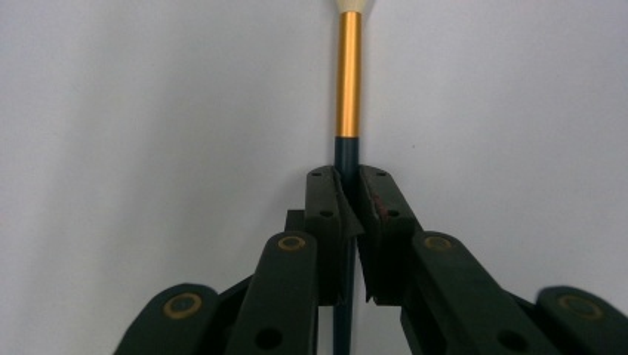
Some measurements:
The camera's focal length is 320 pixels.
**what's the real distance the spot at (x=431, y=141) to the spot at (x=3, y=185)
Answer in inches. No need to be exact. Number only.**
6

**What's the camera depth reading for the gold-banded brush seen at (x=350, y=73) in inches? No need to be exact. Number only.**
4

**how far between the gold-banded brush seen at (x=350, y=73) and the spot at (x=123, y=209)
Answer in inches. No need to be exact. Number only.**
3

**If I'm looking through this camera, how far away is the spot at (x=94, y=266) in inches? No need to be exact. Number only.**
4

